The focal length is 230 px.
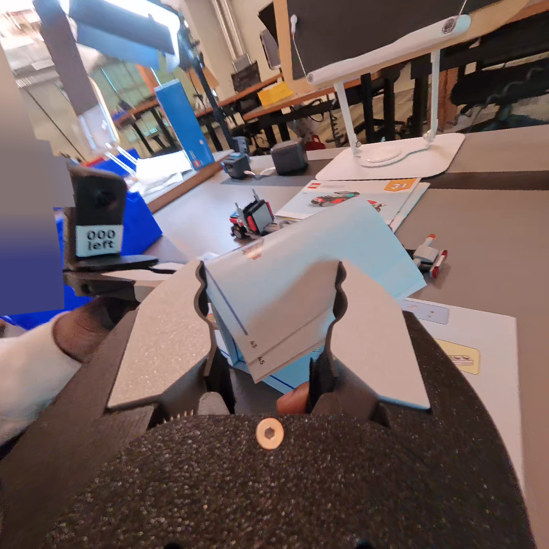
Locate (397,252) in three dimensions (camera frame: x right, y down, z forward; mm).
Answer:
(74, -14, 140)

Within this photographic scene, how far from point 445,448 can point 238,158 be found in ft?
2.267

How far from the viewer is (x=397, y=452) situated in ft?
0.156

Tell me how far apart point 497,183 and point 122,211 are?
0.433 m

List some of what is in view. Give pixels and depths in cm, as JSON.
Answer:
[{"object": "desk lamp", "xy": [386, 89], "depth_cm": 157.1}, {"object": "instruction booklet", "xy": [481, 332], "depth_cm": 17.2}]

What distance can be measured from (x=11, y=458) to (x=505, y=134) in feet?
2.102

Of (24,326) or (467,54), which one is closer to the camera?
(24,326)

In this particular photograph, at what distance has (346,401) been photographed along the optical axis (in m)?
0.070

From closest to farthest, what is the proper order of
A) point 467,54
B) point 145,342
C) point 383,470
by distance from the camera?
point 383,470 < point 145,342 < point 467,54

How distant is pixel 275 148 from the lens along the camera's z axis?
531mm

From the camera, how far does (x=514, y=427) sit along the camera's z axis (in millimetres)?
132

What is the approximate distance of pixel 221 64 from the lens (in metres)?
4.791

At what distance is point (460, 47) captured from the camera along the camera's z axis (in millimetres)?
1187

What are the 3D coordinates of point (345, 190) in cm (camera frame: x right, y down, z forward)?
(12.2, -14.4, 39.6)

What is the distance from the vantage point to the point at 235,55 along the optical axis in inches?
188.46

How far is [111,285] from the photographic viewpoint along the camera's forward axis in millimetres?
161

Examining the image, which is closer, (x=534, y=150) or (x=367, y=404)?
(x=367, y=404)

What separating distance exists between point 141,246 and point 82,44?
2.510 feet
